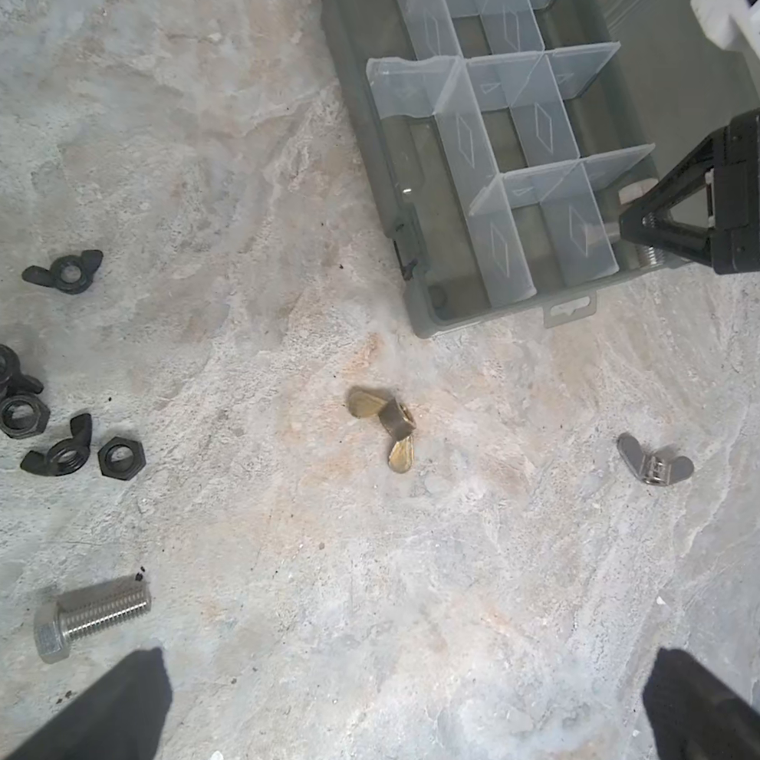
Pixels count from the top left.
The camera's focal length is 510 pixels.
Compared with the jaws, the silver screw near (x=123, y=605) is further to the left in the image.
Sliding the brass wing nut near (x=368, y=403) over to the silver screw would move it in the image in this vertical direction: down.
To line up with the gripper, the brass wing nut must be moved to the right in this image.
